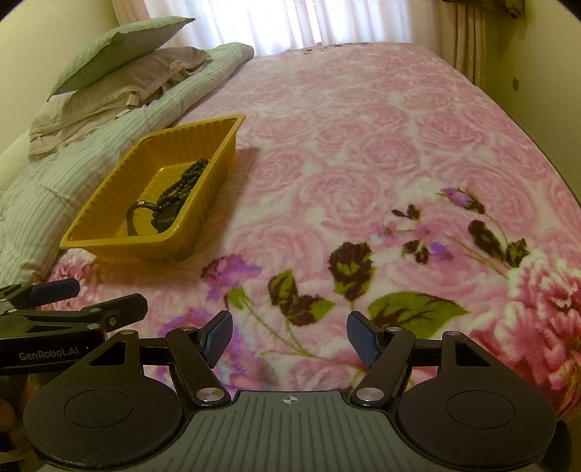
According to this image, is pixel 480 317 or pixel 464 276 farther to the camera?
pixel 464 276

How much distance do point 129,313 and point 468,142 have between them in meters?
0.461

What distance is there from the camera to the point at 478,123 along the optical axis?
1.153ft

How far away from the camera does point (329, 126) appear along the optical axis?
1.422 ft

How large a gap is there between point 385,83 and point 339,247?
565 millimetres

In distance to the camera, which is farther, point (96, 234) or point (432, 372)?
point (96, 234)

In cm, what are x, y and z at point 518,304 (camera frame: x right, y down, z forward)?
(19.6, 4.6, 16.4)

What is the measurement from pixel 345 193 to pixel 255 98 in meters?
0.519

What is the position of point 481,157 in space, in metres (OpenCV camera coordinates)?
(0.270, -0.130, 0.292)

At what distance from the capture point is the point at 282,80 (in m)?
0.745

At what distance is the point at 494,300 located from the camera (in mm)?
175

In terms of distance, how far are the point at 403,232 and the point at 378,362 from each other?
0.202 metres

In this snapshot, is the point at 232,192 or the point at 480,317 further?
the point at 232,192

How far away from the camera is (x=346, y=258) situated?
0.796 feet

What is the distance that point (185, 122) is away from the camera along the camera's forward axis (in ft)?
2.078

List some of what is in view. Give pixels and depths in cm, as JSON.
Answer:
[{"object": "pink blanket", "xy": [363, 145], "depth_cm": 36.7}]

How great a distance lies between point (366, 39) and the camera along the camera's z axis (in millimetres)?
1379

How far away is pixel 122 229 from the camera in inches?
14.12
